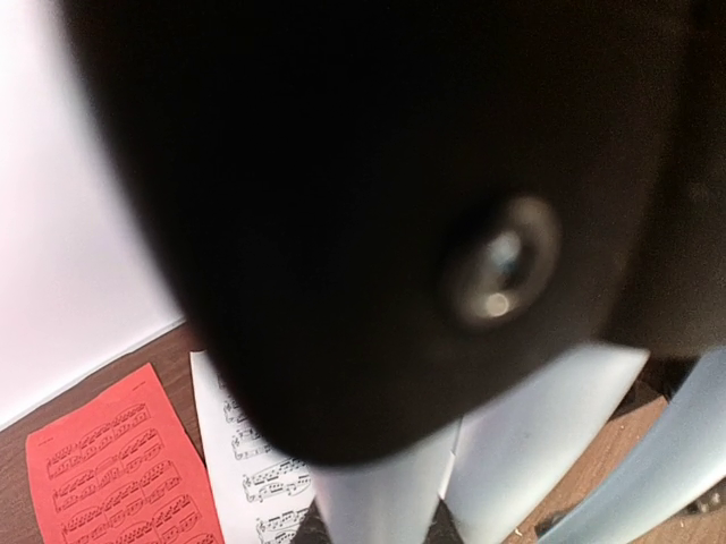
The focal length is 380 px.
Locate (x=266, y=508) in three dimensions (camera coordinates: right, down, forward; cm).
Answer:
(-9.1, 19.2, 27.9)

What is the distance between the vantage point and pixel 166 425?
1.139 ft

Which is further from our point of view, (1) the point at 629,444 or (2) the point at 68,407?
(2) the point at 68,407

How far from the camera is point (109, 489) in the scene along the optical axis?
283mm

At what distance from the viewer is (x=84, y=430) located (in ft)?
1.098

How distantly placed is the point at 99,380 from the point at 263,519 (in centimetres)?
30.3

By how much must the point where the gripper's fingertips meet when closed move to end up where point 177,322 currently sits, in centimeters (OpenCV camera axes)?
(-27.4, 0.2, 39.3)

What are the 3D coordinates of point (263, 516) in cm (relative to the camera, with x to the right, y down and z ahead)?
(-9.2, 19.7, 27.3)

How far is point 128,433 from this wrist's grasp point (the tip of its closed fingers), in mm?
378

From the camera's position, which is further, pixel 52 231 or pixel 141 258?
pixel 141 258

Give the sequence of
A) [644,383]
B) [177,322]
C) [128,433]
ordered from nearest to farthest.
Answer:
[644,383], [128,433], [177,322]

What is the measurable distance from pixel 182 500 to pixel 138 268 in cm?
29.6

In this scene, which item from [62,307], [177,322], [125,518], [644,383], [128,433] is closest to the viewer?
[644,383]

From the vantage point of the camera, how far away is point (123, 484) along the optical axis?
28.9 cm

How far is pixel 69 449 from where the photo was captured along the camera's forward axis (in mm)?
312

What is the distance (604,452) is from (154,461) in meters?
0.434

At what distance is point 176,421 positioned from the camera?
35.1 cm

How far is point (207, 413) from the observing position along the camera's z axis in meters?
0.361

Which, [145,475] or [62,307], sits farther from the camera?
[62,307]

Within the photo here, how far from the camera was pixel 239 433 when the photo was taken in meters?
0.341

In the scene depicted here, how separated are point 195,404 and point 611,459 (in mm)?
424

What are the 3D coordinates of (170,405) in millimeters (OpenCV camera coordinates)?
(-224, 135, 368)

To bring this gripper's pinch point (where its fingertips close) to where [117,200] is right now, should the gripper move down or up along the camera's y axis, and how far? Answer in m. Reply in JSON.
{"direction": "up", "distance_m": 0.153}

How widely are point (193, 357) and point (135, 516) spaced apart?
20.6 centimetres

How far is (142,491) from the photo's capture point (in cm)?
28.5

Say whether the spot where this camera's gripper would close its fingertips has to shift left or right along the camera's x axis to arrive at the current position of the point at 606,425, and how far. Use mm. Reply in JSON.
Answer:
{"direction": "right", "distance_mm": 227}

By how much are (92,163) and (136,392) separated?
273mm
